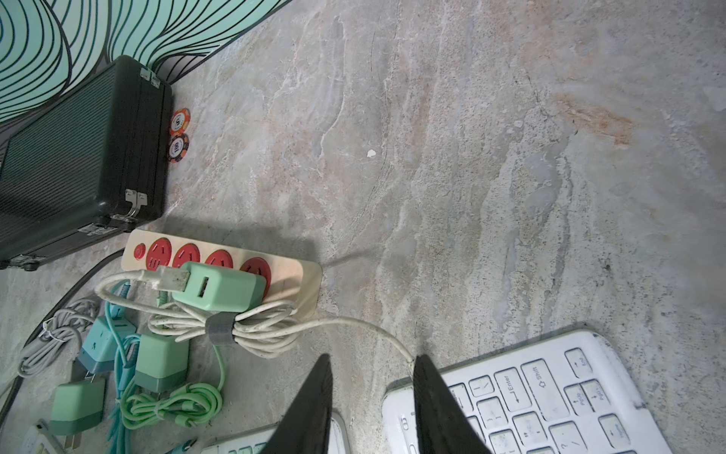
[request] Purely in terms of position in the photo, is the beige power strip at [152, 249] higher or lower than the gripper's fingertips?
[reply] higher
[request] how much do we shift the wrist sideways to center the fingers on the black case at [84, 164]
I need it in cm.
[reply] 35 cm to the left
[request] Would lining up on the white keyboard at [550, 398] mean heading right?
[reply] yes
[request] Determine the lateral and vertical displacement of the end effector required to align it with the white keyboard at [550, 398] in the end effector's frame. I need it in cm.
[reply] 11 cm to the right, 7 cm down
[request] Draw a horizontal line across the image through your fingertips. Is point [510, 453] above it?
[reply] no
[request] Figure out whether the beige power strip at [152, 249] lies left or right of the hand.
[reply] left
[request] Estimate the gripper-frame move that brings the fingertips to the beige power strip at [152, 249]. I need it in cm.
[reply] 24 cm to the left, 6 cm down, 17 cm forward
